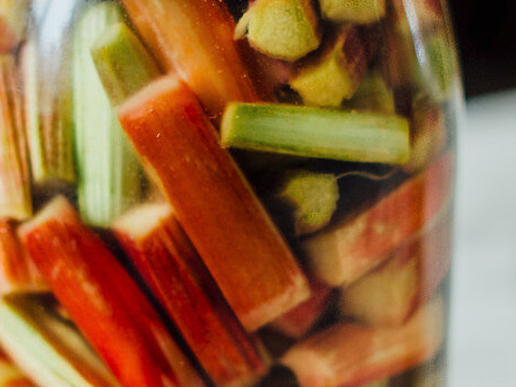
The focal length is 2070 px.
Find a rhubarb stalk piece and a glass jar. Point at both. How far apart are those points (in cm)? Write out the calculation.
Rhubarb stalk piece: at (214, 203), depth ≈ 47.0 cm
Glass jar: at (204, 203), depth ≈ 47.0 cm
Difference in the image plane ≈ 0.2 cm
Depth difference = 47.0 - 47.0 = 0.0 cm
Distance = √(difference in the image plane² + depth difference²) = √(0.2² + 0.0²) = 0.2 cm
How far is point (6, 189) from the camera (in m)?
0.49
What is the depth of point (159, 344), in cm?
47.8
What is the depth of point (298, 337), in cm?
47.7
